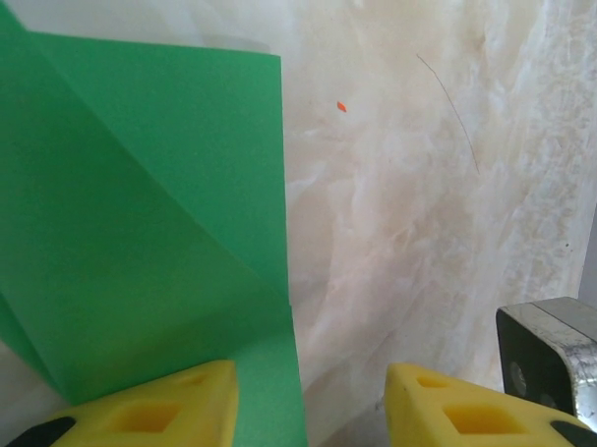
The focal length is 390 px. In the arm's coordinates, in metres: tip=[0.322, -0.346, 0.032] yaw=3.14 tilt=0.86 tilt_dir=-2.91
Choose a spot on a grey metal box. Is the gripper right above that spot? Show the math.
Grey metal box: pixel (561, 363)
Where the gripper would land: (270, 357)
Offset right in the picture ≈ 0.031 m
Offset up in the picture ≈ 0.009 m
Picture right, in the arm's axes = (cos(yaw), sin(yaw)) = (cos(3.14), sin(3.14)) = (-1.000, 0.002)
Picture up, in the arm's axes = (-sin(yaw), cos(yaw)) = (-0.002, -1.000)
Move = offset right × picture right + offset up × picture up = 0.031 × (-1.000, 0.002) + 0.009 × (-0.002, -1.000) = (-0.031, -0.009) m
Goal = tip + move = (0.322, -0.346) + (-0.031, -0.009) = (0.291, -0.355) m
Distance to move = √((-0.031)² + (-0.009)²) = 0.032 m
Lined up (within 0.02 m)? 0.032 ≥ 0.02, so no
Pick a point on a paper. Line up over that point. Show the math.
Paper: pixel (148, 216)
Where the gripper would land: (270, 357)
Offset right in the picture ≈ -0.028 m
Offset up in the picture ≈ 0.043 m
Picture right, in the arm's axes = (cos(yaw), sin(yaw)) = (cos(3.14), sin(3.14)) = (-1.000, 0.002)
Picture up, in the arm's axes = (-sin(yaw), cos(yaw)) = (-0.002, -1.000)
Move = offset right × picture right + offset up × picture up = -0.028 × (-1.000, 0.002) + 0.043 × (-0.002, -1.000) = (0.028, -0.043) m
Goal = tip + move = (0.322, -0.346) + (0.028, -0.043) = (0.350, -0.389) m
Distance to move = √(0.028² + (-0.043)²) = 0.051 m
Already lined up (within 0.02 m)? 0.051 ≥ 0.02, so no
